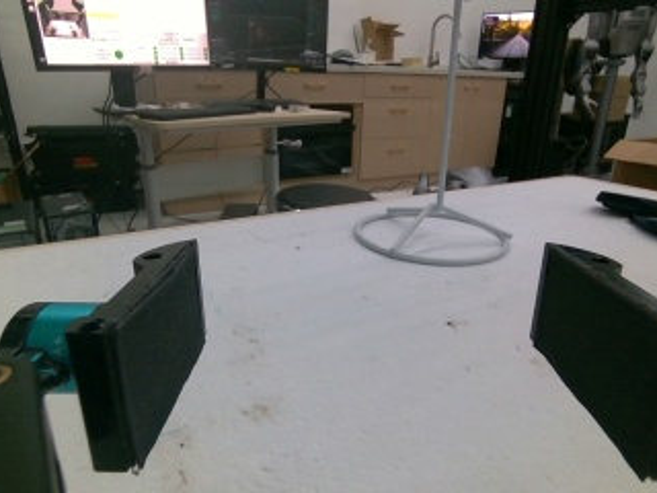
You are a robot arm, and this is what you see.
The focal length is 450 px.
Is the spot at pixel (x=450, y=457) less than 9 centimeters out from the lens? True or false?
false
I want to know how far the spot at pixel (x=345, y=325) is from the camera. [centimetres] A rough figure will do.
28
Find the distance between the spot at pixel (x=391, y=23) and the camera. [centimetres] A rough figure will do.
278
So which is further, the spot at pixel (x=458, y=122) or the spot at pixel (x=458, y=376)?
spot at pixel (x=458, y=122)
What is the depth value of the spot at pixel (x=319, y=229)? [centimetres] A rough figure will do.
48
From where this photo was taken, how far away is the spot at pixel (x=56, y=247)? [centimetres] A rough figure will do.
40
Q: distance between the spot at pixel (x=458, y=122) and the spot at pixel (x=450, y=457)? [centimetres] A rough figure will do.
288
